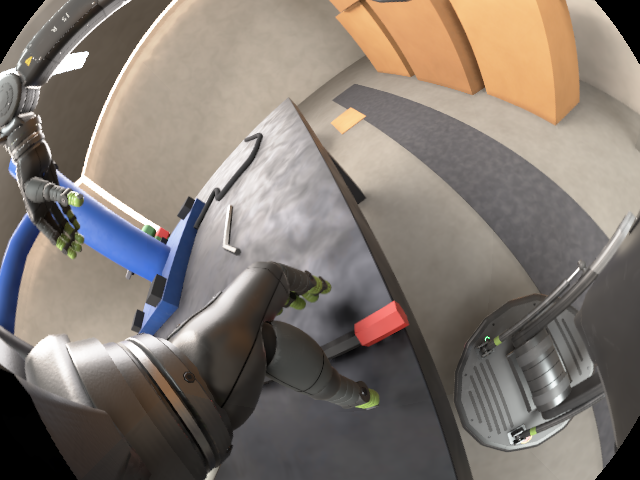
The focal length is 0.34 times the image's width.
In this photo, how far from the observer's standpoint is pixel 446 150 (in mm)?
1235

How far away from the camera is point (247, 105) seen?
4.29m

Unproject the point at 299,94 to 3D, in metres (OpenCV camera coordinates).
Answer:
(-0.481, -3.413, 4.366)

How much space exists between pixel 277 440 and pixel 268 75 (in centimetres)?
552.6

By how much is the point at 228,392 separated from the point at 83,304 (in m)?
6.45

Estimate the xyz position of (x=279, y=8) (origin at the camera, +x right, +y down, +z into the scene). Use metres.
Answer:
(-0.865, -4.946, 2.756)

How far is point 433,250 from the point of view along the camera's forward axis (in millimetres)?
1027

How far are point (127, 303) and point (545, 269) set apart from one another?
7097 mm

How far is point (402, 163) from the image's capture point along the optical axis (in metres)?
1.47

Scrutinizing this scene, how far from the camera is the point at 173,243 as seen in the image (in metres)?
0.81

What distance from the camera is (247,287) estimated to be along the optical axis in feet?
0.34

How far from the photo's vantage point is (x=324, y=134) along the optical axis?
101.79 inches

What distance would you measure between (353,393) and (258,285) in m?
0.09

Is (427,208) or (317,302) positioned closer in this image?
(317,302)

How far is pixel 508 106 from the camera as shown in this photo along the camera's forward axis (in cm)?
99.6

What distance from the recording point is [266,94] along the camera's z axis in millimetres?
4209

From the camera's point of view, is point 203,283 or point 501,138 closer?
point 203,283

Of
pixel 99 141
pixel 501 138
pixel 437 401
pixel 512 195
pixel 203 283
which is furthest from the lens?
pixel 99 141

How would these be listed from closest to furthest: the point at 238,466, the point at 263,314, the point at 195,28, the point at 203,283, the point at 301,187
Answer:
the point at 263,314 < the point at 238,466 < the point at 301,187 < the point at 203,283 < the point at 195,28

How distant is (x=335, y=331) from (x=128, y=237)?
2.883ft

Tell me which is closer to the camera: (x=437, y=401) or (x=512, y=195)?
(x=437, y=401)

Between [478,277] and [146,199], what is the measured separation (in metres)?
7.57

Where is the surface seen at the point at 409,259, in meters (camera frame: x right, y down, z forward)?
(0.474, 0.103, 1.097)
